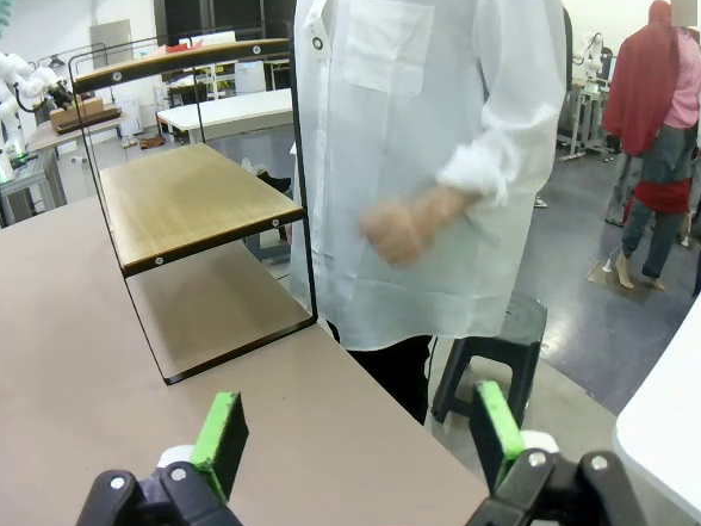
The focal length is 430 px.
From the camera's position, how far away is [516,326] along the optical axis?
3.990ft

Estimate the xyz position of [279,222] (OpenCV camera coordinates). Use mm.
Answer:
(-77, -44, 461)

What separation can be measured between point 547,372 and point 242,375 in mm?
1429

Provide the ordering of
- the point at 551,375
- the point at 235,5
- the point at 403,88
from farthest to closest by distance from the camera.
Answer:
the point at 235,5
the point at 551,375
the point at 403,88

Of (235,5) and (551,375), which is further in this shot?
(235,5)

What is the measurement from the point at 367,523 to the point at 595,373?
1559 millimetres

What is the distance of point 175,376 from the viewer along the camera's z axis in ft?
1.53

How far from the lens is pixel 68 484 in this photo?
0.33 m

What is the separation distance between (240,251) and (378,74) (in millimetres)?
385

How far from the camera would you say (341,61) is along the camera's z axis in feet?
1.78

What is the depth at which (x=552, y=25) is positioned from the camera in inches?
16.26

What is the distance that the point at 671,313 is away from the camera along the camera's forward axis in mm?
1775

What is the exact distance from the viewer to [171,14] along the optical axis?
5.72 meters

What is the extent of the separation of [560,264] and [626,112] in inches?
36.46

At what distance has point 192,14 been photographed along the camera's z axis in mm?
5975

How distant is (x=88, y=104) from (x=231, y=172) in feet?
7.40

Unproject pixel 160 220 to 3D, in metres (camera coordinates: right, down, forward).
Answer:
(-0.218, -0.050, 0.459)

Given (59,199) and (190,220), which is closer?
(190,220)

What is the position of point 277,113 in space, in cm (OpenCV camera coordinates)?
(-32.6, -67.1, 183.4)

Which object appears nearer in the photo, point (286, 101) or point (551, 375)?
point (551, 375)

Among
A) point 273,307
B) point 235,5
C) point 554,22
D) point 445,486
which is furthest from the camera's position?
point 235,5

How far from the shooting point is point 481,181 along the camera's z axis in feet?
1.56

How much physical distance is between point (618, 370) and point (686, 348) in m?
1.25
